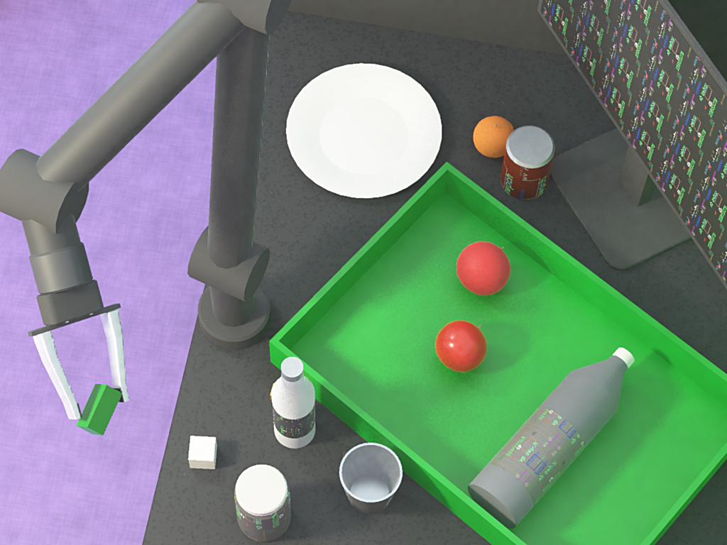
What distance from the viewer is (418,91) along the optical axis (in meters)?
2.937

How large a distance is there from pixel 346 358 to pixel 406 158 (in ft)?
1.156

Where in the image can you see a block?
(99, 409)

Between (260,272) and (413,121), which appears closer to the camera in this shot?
(260,272)

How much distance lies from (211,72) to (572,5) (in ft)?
3.971

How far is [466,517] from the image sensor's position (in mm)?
2626

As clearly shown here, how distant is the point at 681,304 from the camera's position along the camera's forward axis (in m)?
2.803

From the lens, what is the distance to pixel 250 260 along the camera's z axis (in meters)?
2.571

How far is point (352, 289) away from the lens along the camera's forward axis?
280.1 centimetres

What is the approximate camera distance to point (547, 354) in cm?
276.0

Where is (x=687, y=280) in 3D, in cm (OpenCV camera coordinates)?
(49.4, 1.2, 282.1)

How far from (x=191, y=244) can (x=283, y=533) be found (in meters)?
1.077

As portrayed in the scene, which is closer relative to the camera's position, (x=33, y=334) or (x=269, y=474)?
(x=33, y=334)

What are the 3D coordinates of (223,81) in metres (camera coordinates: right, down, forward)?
(-0.171, -0.234, 2.269)

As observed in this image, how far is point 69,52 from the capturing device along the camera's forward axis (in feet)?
12.421

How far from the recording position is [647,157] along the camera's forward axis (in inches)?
107.10

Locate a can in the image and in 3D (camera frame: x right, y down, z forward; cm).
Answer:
[527,162], at (24.7, -16.5, 278.0)

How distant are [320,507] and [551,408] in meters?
0.359

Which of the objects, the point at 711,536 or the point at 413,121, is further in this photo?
the point at 413,121
